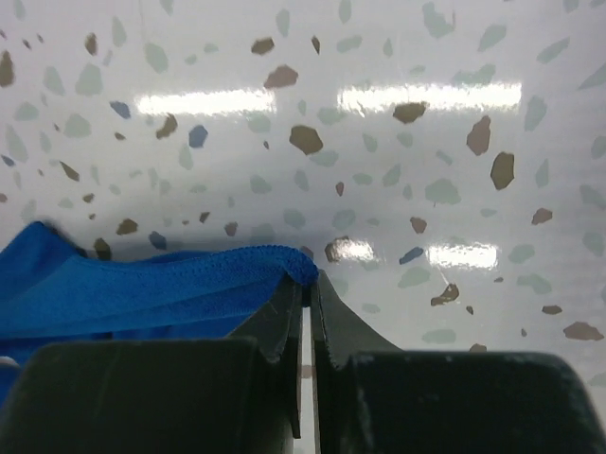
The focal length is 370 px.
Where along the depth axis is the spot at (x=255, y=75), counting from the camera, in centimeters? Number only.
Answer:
22.0
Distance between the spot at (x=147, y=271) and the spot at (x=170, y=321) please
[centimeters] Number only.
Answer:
3.7
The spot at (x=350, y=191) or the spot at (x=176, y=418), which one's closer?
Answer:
spot at (x=176, y=418)
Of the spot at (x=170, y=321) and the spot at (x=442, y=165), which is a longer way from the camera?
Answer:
spot at (x=170, y=321)
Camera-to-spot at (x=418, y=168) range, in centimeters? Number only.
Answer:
21.4
